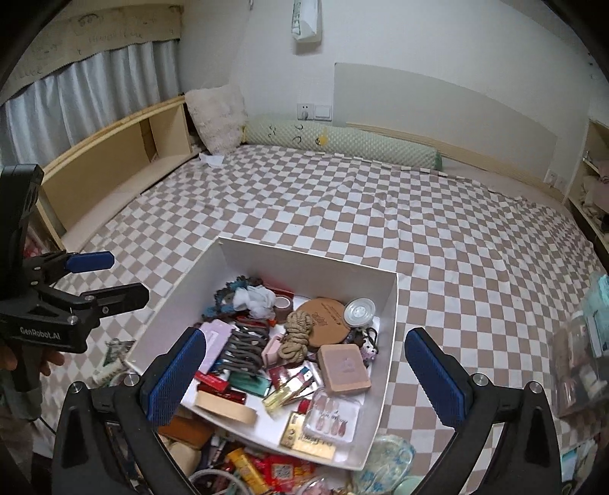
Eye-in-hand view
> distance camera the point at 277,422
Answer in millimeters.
274 millimeters
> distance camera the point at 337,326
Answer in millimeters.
360 millimeters
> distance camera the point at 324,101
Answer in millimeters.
897 millimeters
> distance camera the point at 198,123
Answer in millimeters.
779 millimeters
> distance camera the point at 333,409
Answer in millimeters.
262 millimeters
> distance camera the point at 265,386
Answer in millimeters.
306 millimeters
